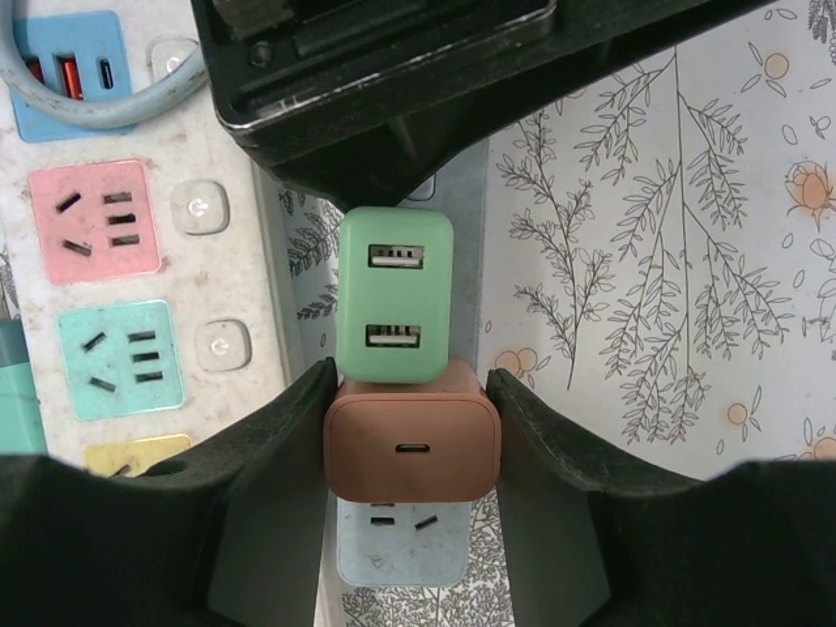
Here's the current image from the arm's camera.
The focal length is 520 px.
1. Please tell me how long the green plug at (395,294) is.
0.039 m.
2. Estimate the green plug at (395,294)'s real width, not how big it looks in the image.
0.025 m.
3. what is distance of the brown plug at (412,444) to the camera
0.119 m.
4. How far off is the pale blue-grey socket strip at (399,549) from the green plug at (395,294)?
0.096 m.
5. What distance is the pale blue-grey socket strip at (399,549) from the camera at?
0.166 m.
